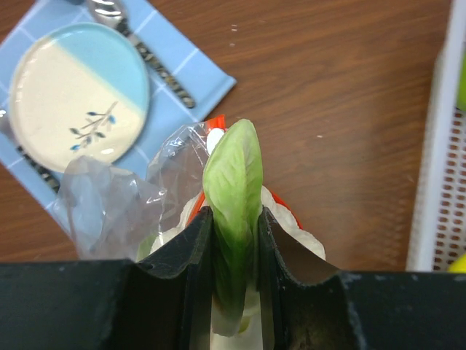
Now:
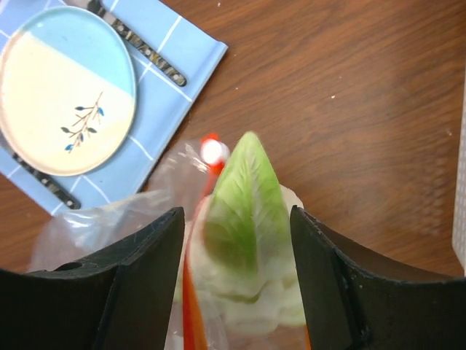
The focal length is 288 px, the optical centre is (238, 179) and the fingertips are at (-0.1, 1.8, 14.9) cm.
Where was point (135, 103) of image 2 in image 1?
[145, 116]
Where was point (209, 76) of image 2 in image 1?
[216, 104]
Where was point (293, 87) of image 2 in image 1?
[288, 123]
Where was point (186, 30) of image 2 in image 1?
[200, 61]
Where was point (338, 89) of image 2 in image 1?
[325, 130]
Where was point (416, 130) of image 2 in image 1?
[384, 173]
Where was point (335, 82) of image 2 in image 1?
[322, 124]
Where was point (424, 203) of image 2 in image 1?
[386, 235]
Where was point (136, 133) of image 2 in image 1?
[142, 143]
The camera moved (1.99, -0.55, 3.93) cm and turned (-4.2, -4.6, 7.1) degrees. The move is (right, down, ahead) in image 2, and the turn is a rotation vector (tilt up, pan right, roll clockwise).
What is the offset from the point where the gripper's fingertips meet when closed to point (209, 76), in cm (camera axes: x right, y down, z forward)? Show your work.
Same point in image 1: (216, 104)
Lens distortion: small
With the camera's turn undone = (216, 104) rotated by (4.2, 4.6, -7.1) degrees = (228, 83)
Parallax in x = 228 - 209 = 19 px
Pixels from centre = 228 - 238 = -10 px
Depth = (focal length × move right - pixels from centre × move ahead) / parallax = (288 × 1.99 - (-10) × 3.93) / 19 = (573.12 - (-39.3)) / 19 = 612.42 / 19 = 32.2 cm
Right of the camera = (x - centre x) × depth / focal length = (209 - 238) × 32.2 / 288 = -3.2 cm
Down from the camera = (y - centre y) × depth / focal length = (76 - 179) × 32.2 / 288 = -11.5 cm
From the fingertips = (right, down, depth) - fingertips = (-3.2, -11.5, 32.2) - (-0.1, 1.8, 14.9) = (-3.1, -13.3, 17.3) cm
If I closed now, would that point be between the fingertips? no
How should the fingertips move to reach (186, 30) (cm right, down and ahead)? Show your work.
Same point in image 1: (200, 61)
Lens distortion: small
With the camera's turn undone = (200, 61) rotated by (4.2, 4.6, -7.1) degrees = (207, 41)
Parallax in x = 207 - 186 = 21 px
Pixels from centre = 207 - 238 = -31 px
Depth = (focal length × move right - pixels from centre × move ahead) / parallax = (288 × 1.99 - (-31) × 3.93) / 21 = (573.12 - (-121.83)) / 21 = 694.95 / 21 = 33.1 cm
Right of the camera ≈ -6.1 cm
Down from the camera ≈ -17.3 cm
From the fingertips = (right, down, depth) - fingertips = (-6.1, -17.3, 33.1) - (-0.1, 1.8, 14.9) = (-6.0, -19.1, 18.2) cm
If I closed now, would that point be between the fingertips? no
